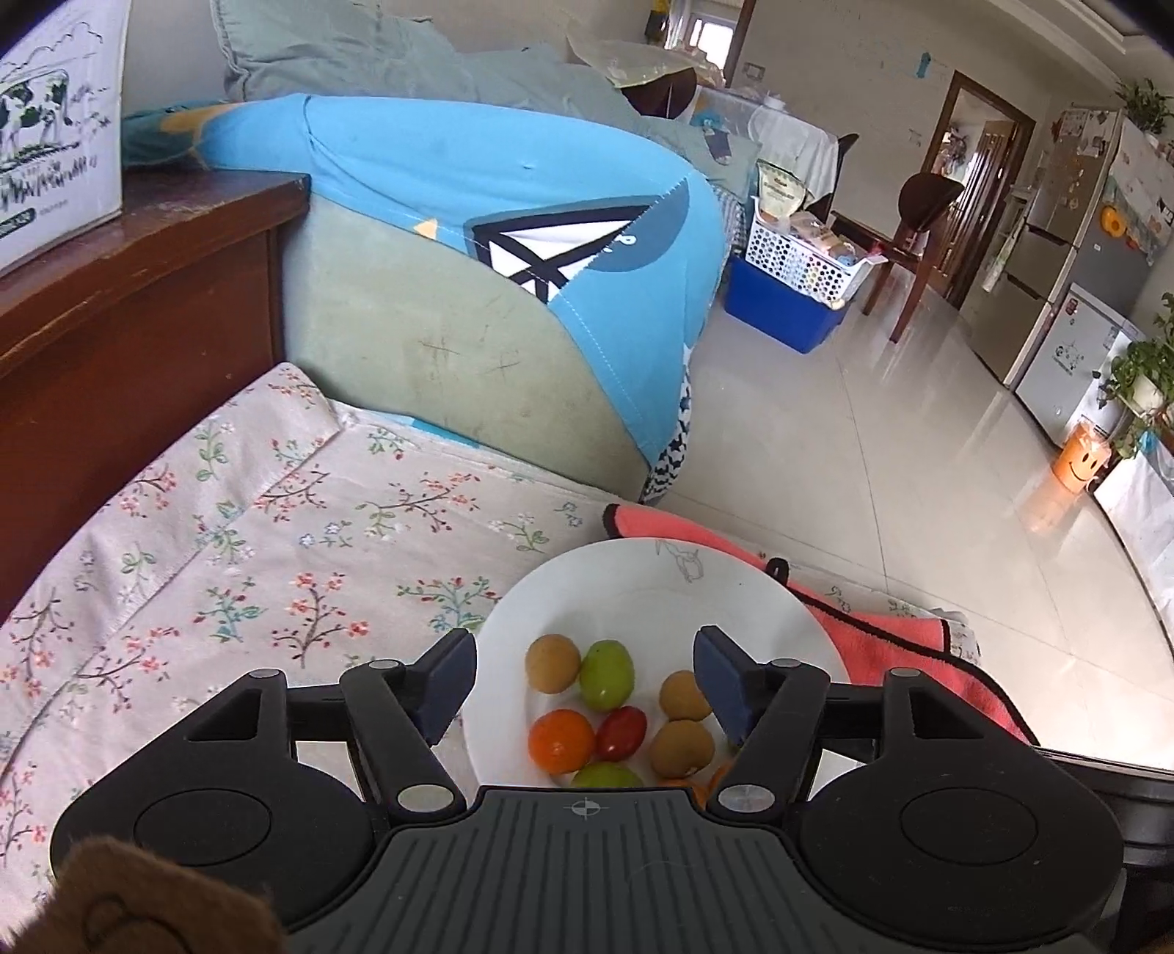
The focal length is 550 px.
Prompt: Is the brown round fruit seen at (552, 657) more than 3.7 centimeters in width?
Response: no

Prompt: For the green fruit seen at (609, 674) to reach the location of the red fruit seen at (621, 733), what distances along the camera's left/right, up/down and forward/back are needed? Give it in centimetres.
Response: right: 0.5 centimeters, down: 2.5 centimeters, back: 1.4 centimeters

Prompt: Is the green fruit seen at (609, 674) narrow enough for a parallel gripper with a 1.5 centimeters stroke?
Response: no

